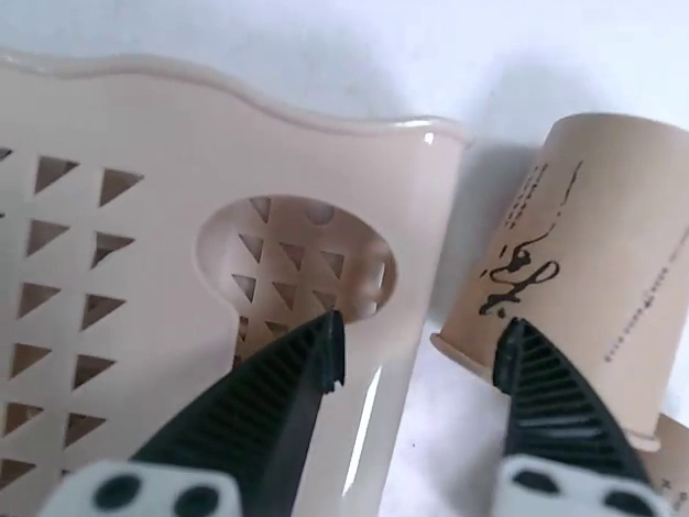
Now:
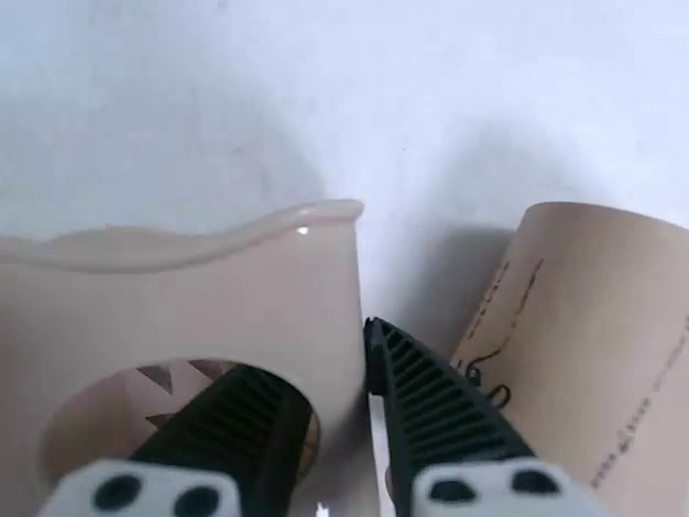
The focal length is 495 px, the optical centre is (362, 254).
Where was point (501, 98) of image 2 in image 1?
[600, 46]
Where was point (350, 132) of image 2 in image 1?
[459, 68]
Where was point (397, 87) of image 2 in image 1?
[507, 28]
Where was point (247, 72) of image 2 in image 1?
[371, 4]
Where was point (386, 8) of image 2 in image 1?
out of view
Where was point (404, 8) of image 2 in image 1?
out of view
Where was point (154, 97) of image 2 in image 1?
[286, 22]
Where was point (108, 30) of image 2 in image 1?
out of view
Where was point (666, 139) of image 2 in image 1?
out of view
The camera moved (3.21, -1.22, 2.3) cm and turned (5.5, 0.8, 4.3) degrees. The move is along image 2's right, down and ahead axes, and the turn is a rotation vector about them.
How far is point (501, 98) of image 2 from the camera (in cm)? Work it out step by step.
Same point in image 1: (600, 46)
Lens distortion: small
Without the rotation = (600, 46) rotated by (-5.5, -0.8, -4.3) degrees = (569, 85)
Parallax in x = 569 - 501 = 68 px
Pixels from centre = 569 - 362 = 207 px
Depth = (focal length * move right - pixels from centre * move ahead) / parallax = (495 * 3.21 - 207 * 2.3) / 68 = (1588.95 - 476.1) / 68 = 1112.85 / 68 = 16.4 cm
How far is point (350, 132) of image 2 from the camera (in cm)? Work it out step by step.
Same point in image 1: (459, 68)
Lens distortion: small
Without the rotation = (459, 68) rotated by (-5.5, -0.8, -4.3) degrees = (437, 115)
Parallax in x = 437 - 350 = 87 px
Pixels from centre = 437 - 362 = 75 px
Depth = (focal length * move right - pixels from centre * move ahead) / parallax = (495 * 3.21 - 75 * 2.3) / 87 = (1588.95 - 172.5) / 87 = 1416.45 / 87 = 16.3 cm
